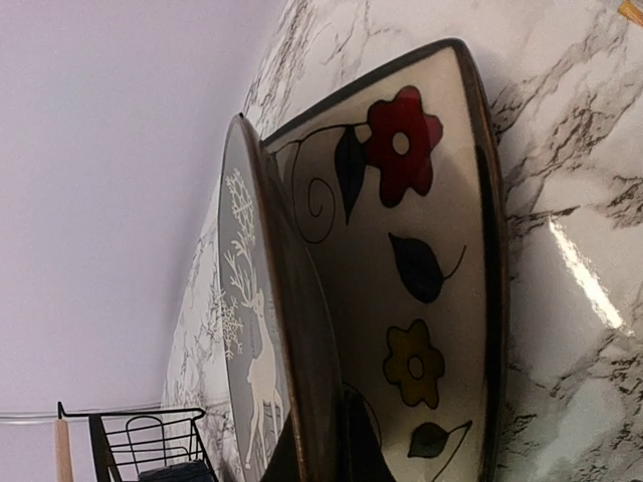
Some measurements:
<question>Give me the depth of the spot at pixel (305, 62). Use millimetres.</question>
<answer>201 mm.</answer>
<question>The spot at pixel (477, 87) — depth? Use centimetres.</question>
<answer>8.8 cm.</answer>
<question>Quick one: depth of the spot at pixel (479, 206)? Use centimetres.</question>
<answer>9.0 cm.</answer>
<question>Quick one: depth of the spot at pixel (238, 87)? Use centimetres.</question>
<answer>29.4 cm.</answer>
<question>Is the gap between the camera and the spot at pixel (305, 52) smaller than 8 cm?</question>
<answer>No.</answer>
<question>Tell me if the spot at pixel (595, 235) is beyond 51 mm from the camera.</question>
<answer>Yes.</answer>
